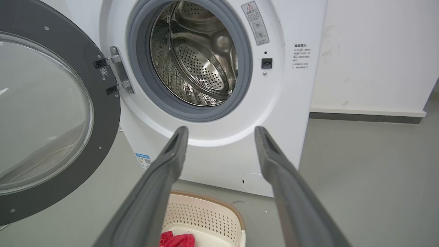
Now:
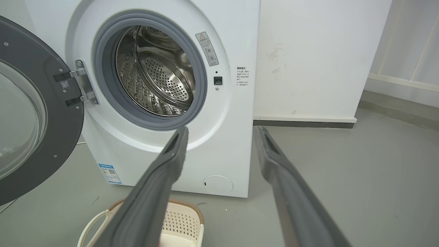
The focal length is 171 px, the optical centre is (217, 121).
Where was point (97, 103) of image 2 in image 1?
[133, 92]
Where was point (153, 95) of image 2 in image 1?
[187, 84]
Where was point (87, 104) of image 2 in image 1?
[123, 93]
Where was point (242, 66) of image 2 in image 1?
[302, 42]
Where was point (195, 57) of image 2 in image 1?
[240, 35]
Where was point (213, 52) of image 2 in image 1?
[263, 27]
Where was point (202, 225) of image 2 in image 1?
[243, 228]
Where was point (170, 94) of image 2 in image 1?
[205, 82]
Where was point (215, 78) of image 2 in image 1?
[263, 60]
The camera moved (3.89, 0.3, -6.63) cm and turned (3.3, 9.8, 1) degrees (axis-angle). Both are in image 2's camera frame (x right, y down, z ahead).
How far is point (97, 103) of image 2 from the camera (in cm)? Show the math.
Match in image 1: (133, 92)
Lens distortion: small
Without the rotation = (133, 92) rotated by (-3.3, -9.8, -1) degrees = (93, 101)
Disparity in x = 93 - 97 = -4 px, too small to triangulate
Depth ≈ 55.6 cm
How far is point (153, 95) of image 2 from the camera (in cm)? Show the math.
Match in image 1: (187, 84)
Lens distortion: small
Without the rotation = (187, 84) rotated by (-3.3, -9.8, -1) degrees = (156, 94)
Disparity in x = 156 - 153 = 3 px, too small to triangulate
Depth ≈ 83.4 cm
